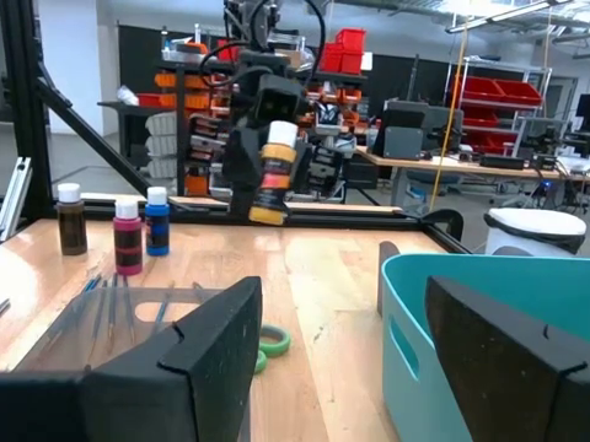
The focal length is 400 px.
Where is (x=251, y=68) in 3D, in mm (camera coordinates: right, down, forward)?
(-53, -186, 484)

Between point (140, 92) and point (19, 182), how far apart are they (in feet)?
15.141

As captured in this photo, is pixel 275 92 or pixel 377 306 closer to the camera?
pixel 275 92

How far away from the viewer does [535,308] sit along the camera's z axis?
1.187 feet

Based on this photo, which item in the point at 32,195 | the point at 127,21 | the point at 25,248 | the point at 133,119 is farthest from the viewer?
the point at 127,21

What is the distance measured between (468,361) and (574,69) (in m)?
6.523

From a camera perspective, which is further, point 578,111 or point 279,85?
point 578,111

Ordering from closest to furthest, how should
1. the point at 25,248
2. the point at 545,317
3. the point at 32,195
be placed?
1. the point at 545,317
2. the point at 25,248
3. the point at 32,195

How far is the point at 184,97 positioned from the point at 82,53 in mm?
3194

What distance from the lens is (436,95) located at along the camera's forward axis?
5.183 metres

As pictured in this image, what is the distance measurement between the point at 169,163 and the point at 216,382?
295.3cm

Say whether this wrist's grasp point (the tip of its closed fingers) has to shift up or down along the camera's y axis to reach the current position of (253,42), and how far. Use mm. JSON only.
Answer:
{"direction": "up", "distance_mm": 287}

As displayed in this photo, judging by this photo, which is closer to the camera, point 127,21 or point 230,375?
point 230,375

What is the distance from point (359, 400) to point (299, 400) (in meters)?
0.052

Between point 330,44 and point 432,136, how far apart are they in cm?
103.5

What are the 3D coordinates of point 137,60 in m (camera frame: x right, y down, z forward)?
(-1.865, -1.896, 4.718)

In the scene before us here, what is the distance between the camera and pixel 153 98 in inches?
169.51

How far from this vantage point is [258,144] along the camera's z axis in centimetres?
44.7

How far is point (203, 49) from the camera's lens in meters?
2.607

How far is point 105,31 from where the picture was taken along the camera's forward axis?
15.817 feet

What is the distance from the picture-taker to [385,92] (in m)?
5.202

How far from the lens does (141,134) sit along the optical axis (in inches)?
161.19

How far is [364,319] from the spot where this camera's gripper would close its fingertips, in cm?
37.4

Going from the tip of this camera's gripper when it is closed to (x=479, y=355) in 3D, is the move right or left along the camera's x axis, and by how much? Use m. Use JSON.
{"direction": "right", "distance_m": 0.024}

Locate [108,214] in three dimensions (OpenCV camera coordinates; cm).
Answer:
(-33.5, -1.2, 71.9)

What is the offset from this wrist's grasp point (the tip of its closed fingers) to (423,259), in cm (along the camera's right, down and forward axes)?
(9.3, 1.3, 21.7)

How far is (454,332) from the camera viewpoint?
8.8 centimetres
